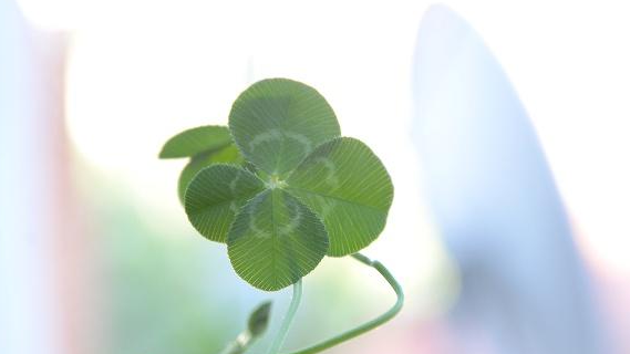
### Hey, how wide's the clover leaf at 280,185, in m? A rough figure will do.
Somewhere near 0.03 m.

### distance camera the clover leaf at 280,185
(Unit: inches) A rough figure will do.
Somewhere near 7 in.

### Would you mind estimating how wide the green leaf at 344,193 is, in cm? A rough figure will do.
Looks like 2 cm.

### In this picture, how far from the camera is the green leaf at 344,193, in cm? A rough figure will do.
Somewhere near 18 cm.

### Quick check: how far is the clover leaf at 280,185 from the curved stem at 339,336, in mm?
Just about 28 mm.

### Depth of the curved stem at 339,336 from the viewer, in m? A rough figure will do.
I'd say 0.18 m.

